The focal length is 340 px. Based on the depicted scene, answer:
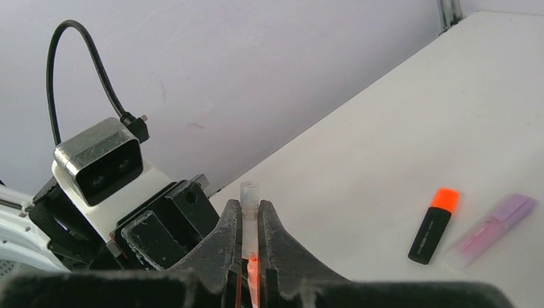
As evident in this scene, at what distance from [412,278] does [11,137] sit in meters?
0.661

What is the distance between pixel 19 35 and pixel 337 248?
1.894 feet

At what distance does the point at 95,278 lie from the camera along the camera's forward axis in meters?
0.033

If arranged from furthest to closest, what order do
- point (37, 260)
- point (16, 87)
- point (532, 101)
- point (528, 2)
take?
point (528, 2) > point (16, 87) > point (532, 101) > point (37, 260)

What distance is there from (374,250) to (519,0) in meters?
0.558

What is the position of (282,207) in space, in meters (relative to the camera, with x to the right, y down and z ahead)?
(0.017, 0.092, 0.579)

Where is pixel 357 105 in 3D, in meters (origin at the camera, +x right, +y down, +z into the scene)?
(0.168, -0.097, 0.694)

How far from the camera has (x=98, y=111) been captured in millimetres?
605

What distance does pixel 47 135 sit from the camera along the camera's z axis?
0.592 metres

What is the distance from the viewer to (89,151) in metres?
0.181

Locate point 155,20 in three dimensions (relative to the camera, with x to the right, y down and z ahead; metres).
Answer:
(-0.198, -0.228, 0.584)

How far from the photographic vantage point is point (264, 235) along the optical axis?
101mm

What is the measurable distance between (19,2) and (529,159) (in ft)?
2.428

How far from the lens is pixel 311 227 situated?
0.519 metres

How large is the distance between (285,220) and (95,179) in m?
0.395

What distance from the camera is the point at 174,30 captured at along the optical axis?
1.973ft

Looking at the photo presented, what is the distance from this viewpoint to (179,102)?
659mm

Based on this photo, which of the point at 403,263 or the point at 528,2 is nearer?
the point at 403,263

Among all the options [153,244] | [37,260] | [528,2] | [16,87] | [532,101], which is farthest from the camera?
[528,2]

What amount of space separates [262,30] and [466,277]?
0.520m

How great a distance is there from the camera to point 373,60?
0.780m

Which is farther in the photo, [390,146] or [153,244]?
[390,146]

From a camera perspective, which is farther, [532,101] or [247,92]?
[247,92]
